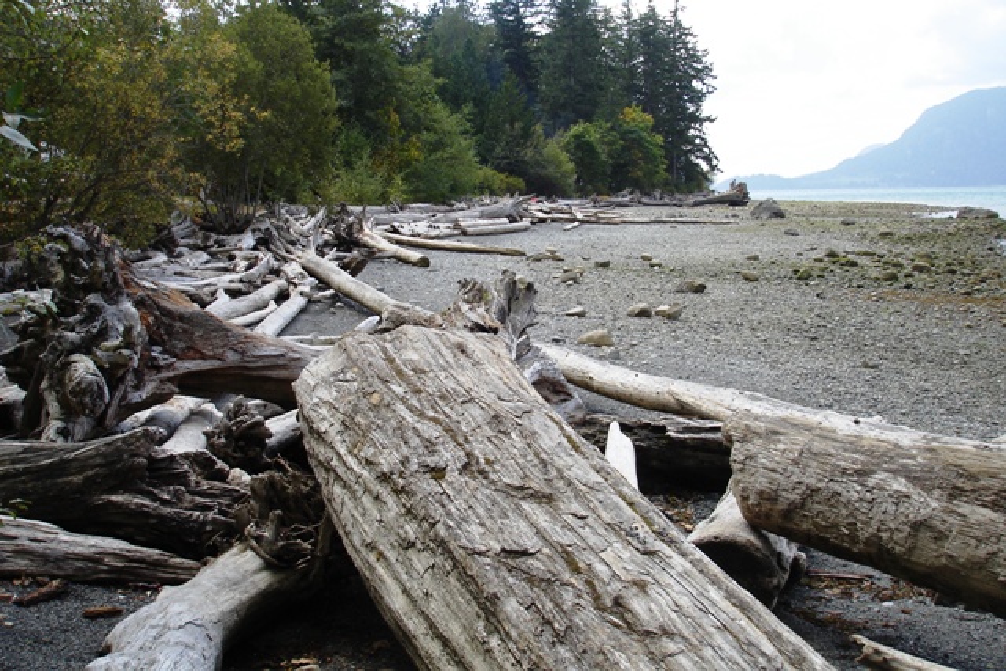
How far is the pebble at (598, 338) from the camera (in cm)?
828.1
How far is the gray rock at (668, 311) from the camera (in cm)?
1007.0
